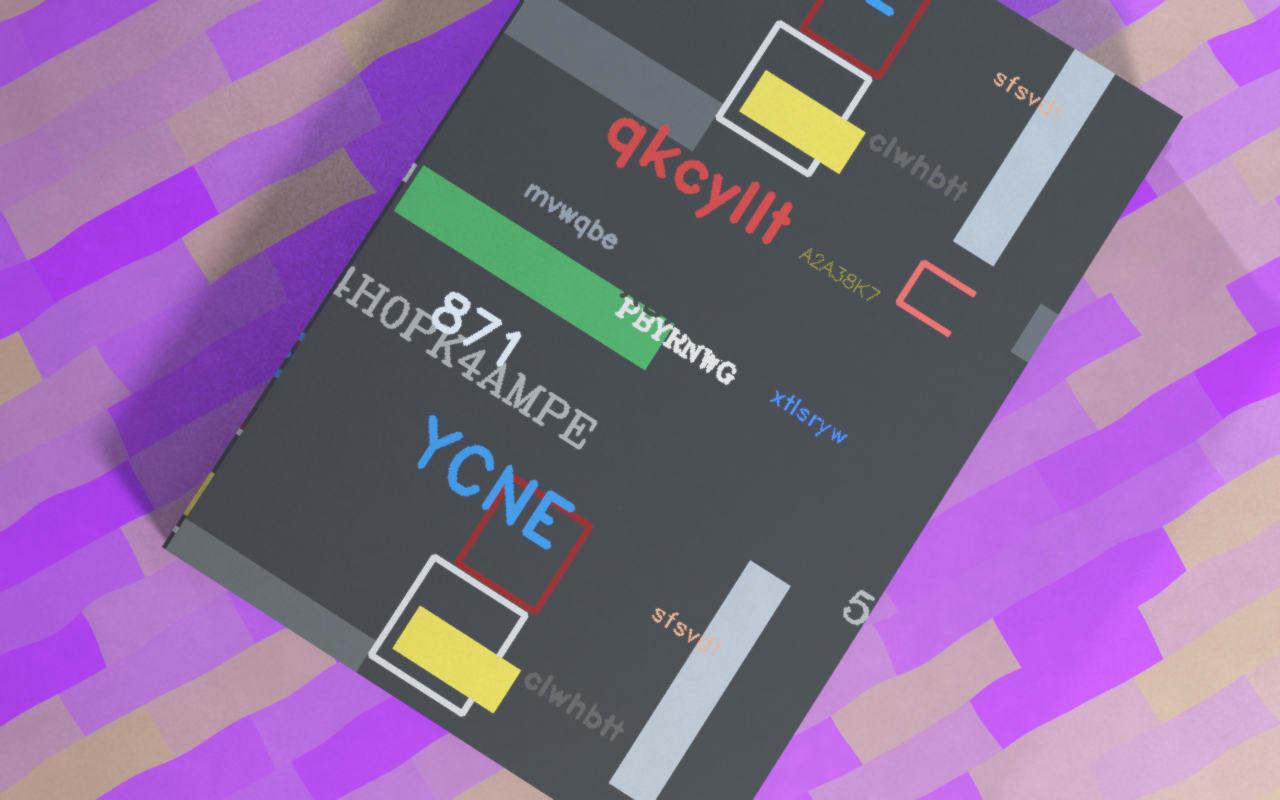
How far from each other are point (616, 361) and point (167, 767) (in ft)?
0.390

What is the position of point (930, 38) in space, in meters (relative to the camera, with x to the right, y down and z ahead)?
(0.056, -0.070, 0.637)

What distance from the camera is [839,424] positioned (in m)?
0.628

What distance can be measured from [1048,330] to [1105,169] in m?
0.033

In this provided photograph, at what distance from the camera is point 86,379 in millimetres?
650

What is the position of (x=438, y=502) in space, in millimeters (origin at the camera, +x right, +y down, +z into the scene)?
(-38, 20, 626)

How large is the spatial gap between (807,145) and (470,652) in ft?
0.385

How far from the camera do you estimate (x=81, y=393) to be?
649mm

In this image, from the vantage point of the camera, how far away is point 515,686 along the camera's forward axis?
623mm

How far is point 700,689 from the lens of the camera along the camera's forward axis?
62.3 cm

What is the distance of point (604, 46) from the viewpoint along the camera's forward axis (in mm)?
636

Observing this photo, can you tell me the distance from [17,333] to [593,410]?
0.118 metres

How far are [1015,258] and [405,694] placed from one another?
0.144 m

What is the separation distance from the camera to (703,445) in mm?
628

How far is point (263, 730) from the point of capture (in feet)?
2.107

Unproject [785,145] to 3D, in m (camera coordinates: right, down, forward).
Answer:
(0.028, -0.049, 0.634)

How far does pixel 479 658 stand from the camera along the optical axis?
0.623 meters

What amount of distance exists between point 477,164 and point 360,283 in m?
0.032
